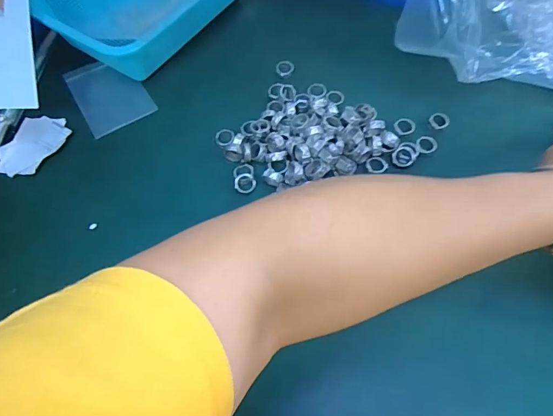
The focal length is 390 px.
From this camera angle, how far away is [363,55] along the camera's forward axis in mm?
513

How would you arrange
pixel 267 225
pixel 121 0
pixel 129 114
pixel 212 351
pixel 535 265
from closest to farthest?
pixel 212 351 → pixel 267 225 → pixel 535 265 → pixel 129 114 → pixel 121 0

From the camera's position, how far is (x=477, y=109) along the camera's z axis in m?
0.447

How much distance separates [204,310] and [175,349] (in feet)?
0.068

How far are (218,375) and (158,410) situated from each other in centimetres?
2.5

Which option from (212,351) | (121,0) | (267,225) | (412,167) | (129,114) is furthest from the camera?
(121,0)

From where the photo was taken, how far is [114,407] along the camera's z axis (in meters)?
0.109

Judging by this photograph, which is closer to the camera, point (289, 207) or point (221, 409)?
point (221, 409)

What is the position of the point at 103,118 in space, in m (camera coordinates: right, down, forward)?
(-0.205, -0.106, 0.454)

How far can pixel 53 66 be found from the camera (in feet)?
1.594

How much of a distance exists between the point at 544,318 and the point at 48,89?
58.7 centimetres

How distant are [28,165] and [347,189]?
0.383m

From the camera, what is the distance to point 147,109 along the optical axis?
46.1 centimetres

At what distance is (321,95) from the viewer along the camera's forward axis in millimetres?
459

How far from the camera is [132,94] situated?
0.472 metres

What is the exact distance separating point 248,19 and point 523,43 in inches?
13.47

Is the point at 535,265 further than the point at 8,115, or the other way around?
the point at 8,115

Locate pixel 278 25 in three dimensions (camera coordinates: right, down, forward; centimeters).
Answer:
(0.3, -25.5, 53.5)

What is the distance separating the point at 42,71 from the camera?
484 millimetres

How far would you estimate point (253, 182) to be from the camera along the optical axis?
404 mm

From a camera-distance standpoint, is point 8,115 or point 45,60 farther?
point 45,60

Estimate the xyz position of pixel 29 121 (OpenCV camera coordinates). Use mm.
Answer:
(-292, -103, 451)

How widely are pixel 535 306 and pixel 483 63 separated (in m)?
0.266
